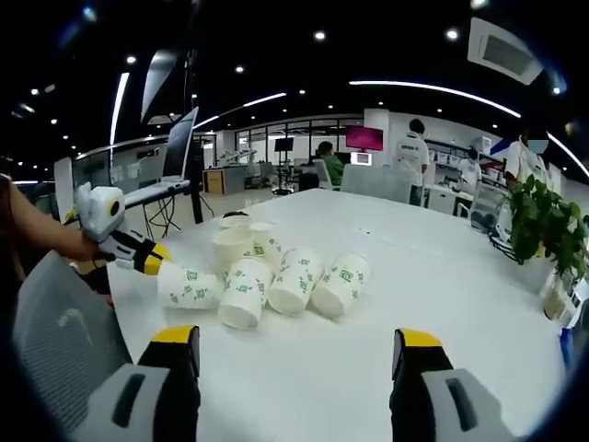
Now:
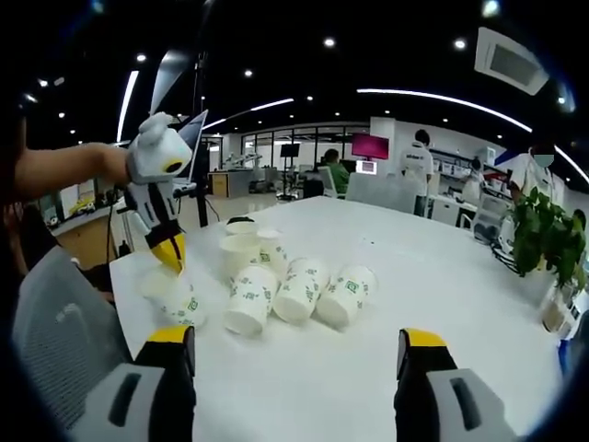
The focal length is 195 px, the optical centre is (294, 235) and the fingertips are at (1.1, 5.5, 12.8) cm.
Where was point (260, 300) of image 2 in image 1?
[254, 293]
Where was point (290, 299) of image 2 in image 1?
[284, 291]
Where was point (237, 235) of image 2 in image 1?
[230, 229]
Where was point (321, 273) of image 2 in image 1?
[315, 264]
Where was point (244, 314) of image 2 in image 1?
[238, 307]
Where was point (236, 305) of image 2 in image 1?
[229, 298]
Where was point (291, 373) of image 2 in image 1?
[287, 365]
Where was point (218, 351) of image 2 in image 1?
[214, 345]
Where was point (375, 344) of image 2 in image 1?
[371, 334]
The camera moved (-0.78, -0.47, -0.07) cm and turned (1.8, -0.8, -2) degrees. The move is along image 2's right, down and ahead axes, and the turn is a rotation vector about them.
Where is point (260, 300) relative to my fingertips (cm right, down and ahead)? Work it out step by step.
In image 1: (254, 293)
Lens distortion: small
Corrected for the turn = (254, 293) rotated by (-1.8, 0.8, 2) degrees = (254, 298)
Shift in x = 254 - 260 = -6 px, too small to triangulate
Depth ~ 23.4 cm
Right of the camera ~ -4.4 cm
Down from the camera ~ 8.2 cm
From the fingertips = (right, down, depth) - fingertips = (-4.4, 8.2, 23.4) - (1.1, 5.5, 12.8) = (-5.5, 2.7, 10.6) cm
Would the fingertips close on that exact spot? no
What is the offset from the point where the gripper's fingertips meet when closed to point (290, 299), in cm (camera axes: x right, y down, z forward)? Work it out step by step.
In image 1: (284, 291)
Lens distortion: small
Corrected for the turn = (284, 291) rotated by (-1.8, 0.8, 2) degrees = (285, 297)
Shift in x = 285 - 290 = -5 px, too small to triangulate
Depth ~ 24.1 cm
Right of the camera ~ -0.6 cm
Down from the camera ~ 8.2 cm
From the fingertips = (right, down, depth) - fingertips = (-0.6, 8.2, 24.1) - (1.1, 5.5, 12.8) = (-1.7, 2.7, 11.3) cm
Would the fingertips close on that exact spot? no
